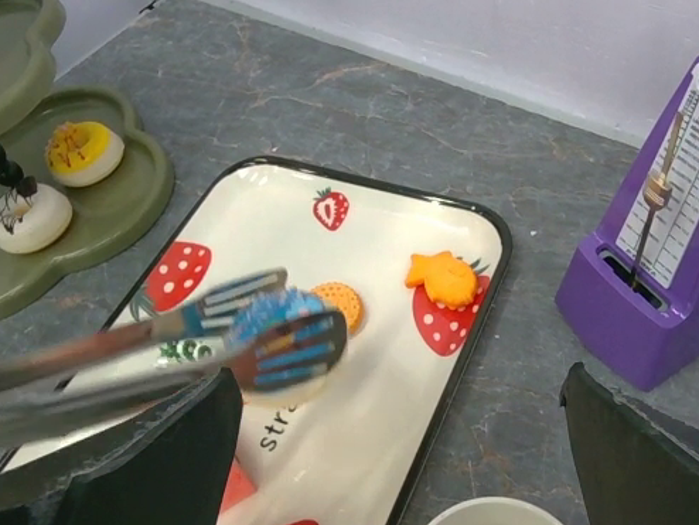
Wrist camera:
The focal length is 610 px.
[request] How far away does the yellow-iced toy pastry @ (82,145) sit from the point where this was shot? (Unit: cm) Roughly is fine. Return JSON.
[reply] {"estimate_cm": 55}
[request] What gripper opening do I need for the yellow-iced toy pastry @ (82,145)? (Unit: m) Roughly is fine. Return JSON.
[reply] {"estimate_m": 0.07}
